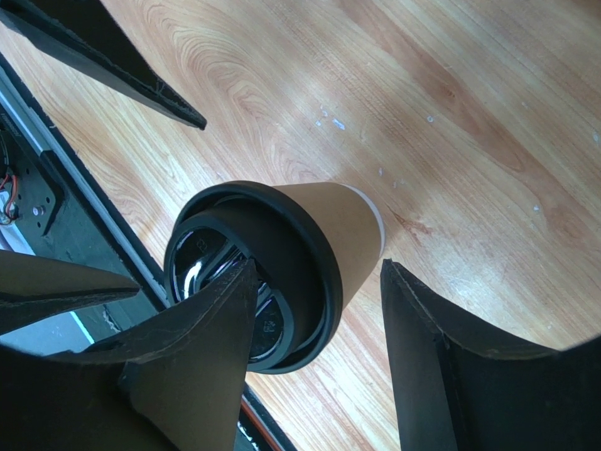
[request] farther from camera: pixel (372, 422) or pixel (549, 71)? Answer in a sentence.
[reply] Of pixel (372, 422) and pixel (549, 71), the camera is farther from pixel (372, 422).
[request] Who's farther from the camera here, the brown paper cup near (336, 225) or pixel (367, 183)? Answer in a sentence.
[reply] Between pixel (367, 183) and the brown paper cup near (336, 225), the one that lies farther from the camera is pixel (367, 183).
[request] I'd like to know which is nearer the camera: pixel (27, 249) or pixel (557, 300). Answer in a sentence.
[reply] Measured from the camera, the closer of pixel (27, 249) and pixel (557, 300) is pixel (557, 300).
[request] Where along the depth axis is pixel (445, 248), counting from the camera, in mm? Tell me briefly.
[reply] Pixel (445, 248) sits 223 millimetres from the camera.
